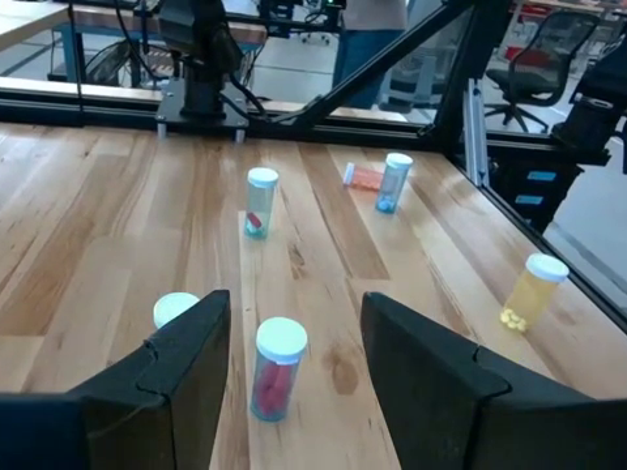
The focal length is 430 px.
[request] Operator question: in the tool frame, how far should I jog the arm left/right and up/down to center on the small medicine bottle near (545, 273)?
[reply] Right 19.0 cm; down 7.1 cm
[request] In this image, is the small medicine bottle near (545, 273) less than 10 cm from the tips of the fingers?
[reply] No
